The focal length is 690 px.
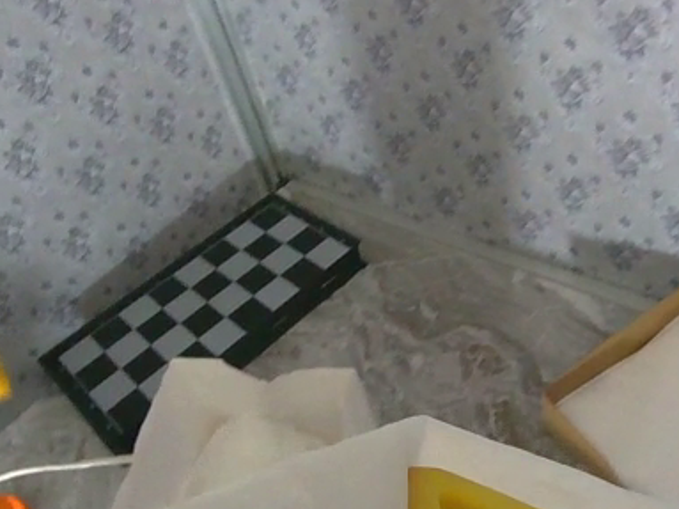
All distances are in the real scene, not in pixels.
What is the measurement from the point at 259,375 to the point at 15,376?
32.1 cm

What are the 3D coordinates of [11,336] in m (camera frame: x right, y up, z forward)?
(-0.389, -0.097, 0.855)

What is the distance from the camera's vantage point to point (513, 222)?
81.2 cm

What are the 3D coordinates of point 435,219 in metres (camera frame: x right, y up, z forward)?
(0.127, 0.047, 0.905)

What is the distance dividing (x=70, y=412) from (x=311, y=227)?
350 millimetres

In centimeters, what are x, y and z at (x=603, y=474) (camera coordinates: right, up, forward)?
(22.5, -18.7, 57.2)

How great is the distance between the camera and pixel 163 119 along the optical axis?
0.919m

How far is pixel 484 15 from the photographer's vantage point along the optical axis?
651 mm

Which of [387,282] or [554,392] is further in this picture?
[387,282]

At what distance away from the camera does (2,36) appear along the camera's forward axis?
74.1 cm

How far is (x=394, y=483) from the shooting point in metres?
0.084

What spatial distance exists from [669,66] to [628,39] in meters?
0.041

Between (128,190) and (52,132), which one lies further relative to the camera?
(128,190)

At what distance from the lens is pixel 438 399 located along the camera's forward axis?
0.697 metres

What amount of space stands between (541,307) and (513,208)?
4.87 inches

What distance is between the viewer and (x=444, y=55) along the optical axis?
0.718m

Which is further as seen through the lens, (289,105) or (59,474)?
(289,105)

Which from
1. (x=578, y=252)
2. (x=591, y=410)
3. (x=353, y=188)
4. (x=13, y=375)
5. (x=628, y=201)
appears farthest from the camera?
(x=353, y=188)

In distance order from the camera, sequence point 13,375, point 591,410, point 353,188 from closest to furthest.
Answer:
point 591,410, point 13,375, point 353,188

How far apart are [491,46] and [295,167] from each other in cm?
44.7

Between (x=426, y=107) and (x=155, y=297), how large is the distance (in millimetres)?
395

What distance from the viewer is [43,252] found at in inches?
33.57

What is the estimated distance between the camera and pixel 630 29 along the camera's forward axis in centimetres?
56.4
